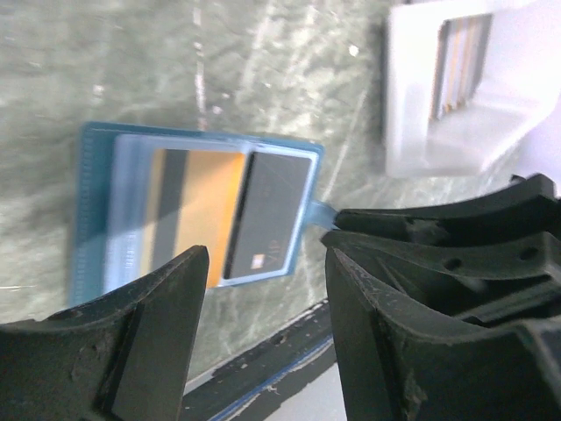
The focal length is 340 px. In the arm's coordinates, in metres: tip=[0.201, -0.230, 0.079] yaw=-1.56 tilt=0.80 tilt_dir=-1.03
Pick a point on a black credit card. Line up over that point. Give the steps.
Black credit card: pixel (275, 179)
Spot straight below the gripper: (211, 208)
Error right in the image ≈ 0.051 m
Error up in the image ≈ 0.000 m
Image right, in the arm's axes = (cos(yaw), sin(yaw)) = (cos(-1.56), sin(-1.56)) = (0.011, -1.000)
Image up, in the arm's axes = (-sin(yaw), cos(yaw)) = (1.000, 0.011)
Move = error right × image right + error up × image up = 0.051 × (0.011, -1.000) + 0.000 × (1.000, 0.011) = (0.001, -0.051) m
Target = tip + move = (0.201, -0.230) + (0.001, -0.051) = (0.202, -0.281) m
Distance to move = √(0.001² + (-0.051)²) = 0.051 m
Lined up before moving (within 0.02 m)? 0.051 ≥ 0.02, so no
